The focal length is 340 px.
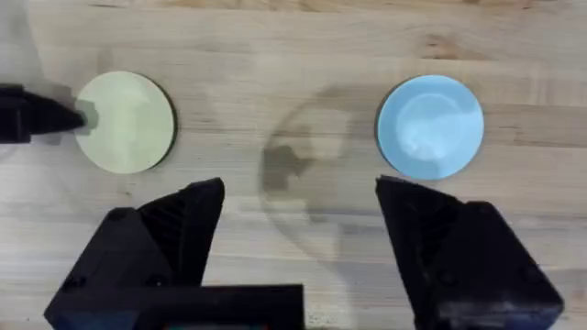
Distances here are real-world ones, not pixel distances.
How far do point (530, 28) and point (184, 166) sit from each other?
410 millimetres

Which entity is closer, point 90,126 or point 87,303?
point 87,303

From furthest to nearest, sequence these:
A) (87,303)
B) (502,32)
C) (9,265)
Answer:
(9,265), (502,32), (87,303)

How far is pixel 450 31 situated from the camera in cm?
36.3

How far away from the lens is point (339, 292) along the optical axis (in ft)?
1.32

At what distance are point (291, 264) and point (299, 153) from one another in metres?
0.13

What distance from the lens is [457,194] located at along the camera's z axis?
0.38 meters

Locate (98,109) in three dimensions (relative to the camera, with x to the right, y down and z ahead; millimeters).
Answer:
(-227, -58, 382)

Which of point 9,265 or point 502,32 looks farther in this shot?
point 9,265

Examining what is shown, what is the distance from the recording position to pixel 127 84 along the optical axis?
0.38 m

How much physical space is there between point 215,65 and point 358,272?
290 millimetres

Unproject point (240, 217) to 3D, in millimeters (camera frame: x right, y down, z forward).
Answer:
(-67, 68, 394)

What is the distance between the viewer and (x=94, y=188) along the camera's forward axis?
394mm

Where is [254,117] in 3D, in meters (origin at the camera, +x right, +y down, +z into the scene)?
(-0.049, -0.048, 0.379)

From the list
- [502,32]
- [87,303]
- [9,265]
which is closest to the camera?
[87,303]

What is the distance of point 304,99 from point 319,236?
161 millimetres

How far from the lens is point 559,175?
1.242 ft

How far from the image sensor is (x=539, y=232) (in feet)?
1.27

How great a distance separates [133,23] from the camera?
370 mm

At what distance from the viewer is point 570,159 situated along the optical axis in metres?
0.38

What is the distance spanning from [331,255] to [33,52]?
1.346ft

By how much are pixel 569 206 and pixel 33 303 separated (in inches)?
25.49

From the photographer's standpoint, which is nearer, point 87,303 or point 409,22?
point 87,303
